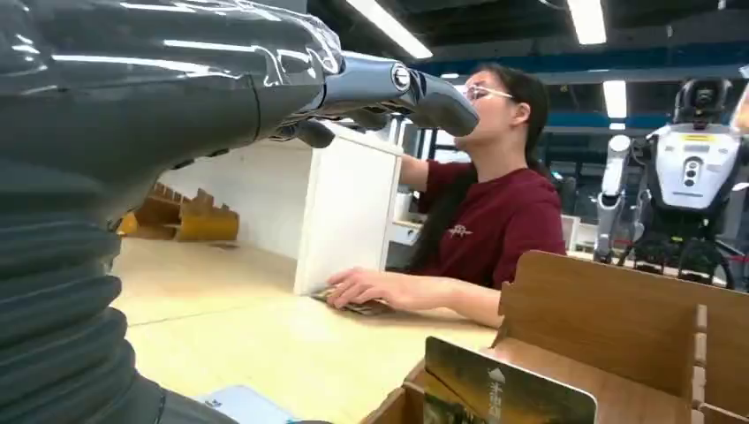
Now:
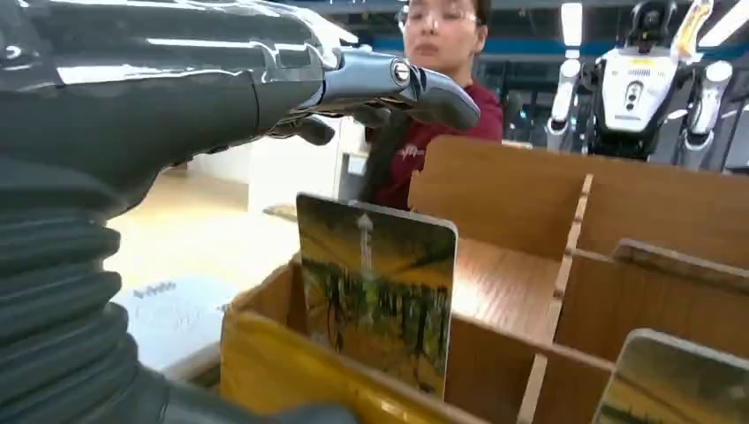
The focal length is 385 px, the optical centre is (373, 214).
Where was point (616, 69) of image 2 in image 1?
[671, 145]
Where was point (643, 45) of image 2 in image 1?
[698, 122]
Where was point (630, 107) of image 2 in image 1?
[689, 183]
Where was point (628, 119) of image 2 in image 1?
[689, 196]
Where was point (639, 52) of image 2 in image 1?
[695, 129]
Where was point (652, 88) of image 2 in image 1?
[713, 165]
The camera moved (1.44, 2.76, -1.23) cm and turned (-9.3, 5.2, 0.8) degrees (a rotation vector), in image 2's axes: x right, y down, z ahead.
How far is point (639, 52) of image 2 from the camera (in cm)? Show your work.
In image 1: (695, 129)
Lens distortion: small
With the camera's turn undone = (695, 129) rotated by (9.3, -5.2, -0.8) degrees = (652, 65)
Shift in x = 652 - 639 = 13 px
Pixels from centre = 652 - 373 = 279 px
Depth = (focal length · move right - pixels from centre · move ahead) / shift = (385 · 1.44 - 279 · (-1.23)) / 13 = (554.4 - (-343.17)) / 13 = 897.57 / 13 = 69.0 cm
